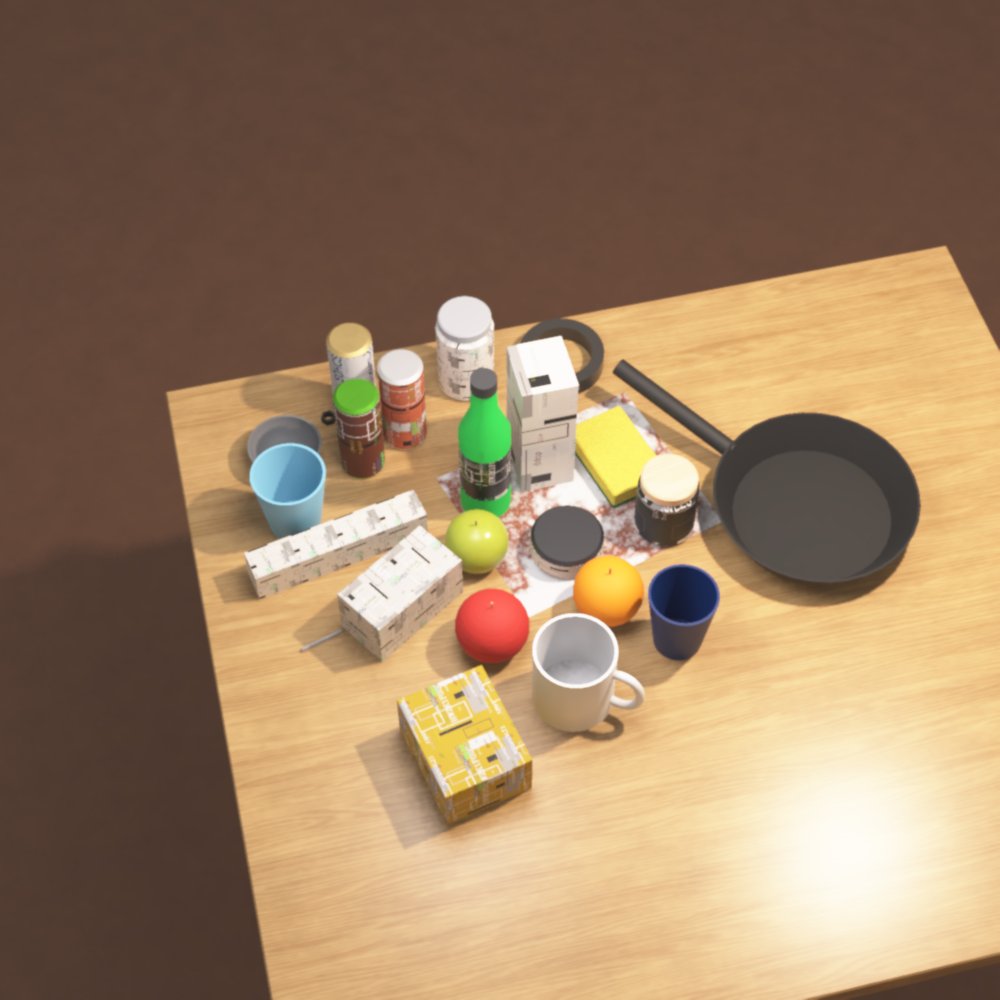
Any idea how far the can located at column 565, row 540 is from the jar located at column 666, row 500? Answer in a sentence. The segment joining the can located at column 565, row 540 and the jar located at column 666, row 500 has a length of 0.4 feet.
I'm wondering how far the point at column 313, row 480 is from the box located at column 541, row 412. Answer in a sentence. The distance separating the box located at column 541, row 412 and the point at column 313, row 480 is roughly 0.9 feet.
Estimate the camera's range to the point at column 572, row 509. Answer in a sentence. The z-distance from the camera to the point at column 572, row 509 is 7.0 feet.
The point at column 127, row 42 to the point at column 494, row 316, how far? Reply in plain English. Straight-line distance, the point at column 127, row 42 to the point at column 494, row 316: 3.6 feet.
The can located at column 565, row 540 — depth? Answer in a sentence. The estimated depth of the can located at column 565, row 540 from the camera is 6.9 feet.
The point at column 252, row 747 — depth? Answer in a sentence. From where the picture was taken, the point at column 252, row 747 is about 6.6 feet away.
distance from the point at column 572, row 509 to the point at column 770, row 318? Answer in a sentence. The distance of the point at column 572, row 509 from the point at column 770, row 318 is about 1.4 feet.
